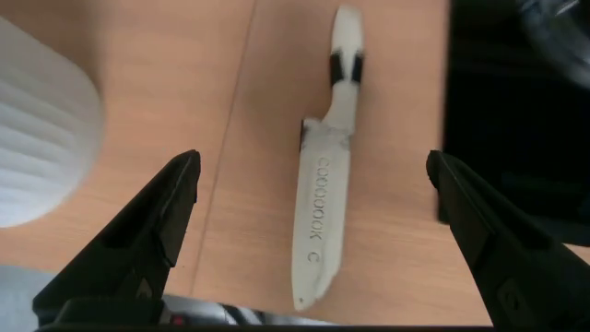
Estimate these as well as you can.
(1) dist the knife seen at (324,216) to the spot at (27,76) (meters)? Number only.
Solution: 0.241
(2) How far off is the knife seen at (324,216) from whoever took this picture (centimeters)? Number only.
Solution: 25.4
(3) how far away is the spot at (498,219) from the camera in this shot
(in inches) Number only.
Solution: 3.5
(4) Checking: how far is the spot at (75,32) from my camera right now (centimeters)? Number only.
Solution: 31.7
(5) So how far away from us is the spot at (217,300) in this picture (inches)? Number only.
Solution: 9.9
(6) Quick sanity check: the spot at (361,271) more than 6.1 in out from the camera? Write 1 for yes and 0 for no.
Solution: 1
